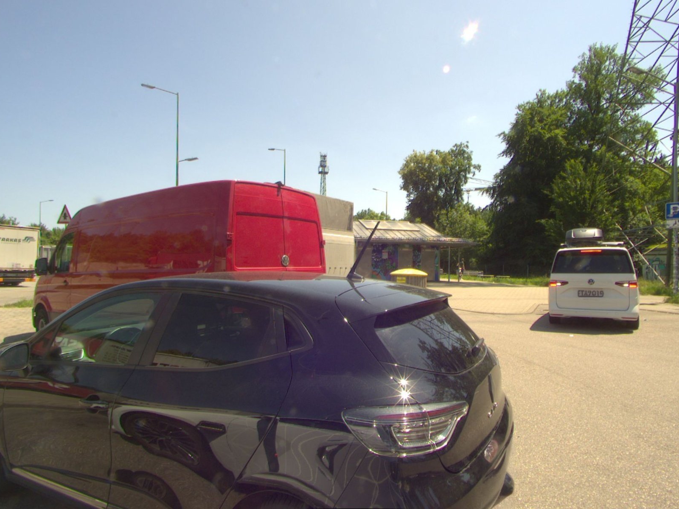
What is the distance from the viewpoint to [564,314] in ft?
30.9

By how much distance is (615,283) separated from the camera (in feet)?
29.3

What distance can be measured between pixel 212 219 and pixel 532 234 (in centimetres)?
5298

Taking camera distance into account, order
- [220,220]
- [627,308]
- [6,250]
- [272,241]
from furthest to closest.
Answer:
1. [6,250]
2. [627,308]
3. [272,241]
4. [220,220]

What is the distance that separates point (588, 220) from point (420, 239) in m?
13.3

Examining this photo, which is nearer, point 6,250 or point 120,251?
point 120,251

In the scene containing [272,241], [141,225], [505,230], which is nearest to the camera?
[272,241]

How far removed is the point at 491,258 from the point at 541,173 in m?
13.2

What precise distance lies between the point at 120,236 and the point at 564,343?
313 inches

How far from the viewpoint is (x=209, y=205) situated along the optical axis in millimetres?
5199

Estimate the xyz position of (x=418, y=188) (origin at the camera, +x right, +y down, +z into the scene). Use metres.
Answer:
(11.95, -9.60, 62.90)

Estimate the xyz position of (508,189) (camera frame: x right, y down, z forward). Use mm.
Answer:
(20293, -7465, 49478)

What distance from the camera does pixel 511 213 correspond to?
49600 mm

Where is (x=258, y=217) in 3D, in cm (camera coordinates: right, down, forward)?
(-102, -44, 529)

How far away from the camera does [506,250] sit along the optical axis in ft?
175

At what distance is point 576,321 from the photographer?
10884 mm

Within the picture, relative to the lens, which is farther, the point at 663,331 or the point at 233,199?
the point at 663,331

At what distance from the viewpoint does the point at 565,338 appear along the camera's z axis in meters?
8.33

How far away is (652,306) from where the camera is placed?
47.1 feet

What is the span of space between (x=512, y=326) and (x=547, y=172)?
45843mm

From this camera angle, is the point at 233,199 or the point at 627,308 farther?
the point at 627,308

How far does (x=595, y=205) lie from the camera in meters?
31.1

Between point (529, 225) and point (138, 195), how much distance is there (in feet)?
169
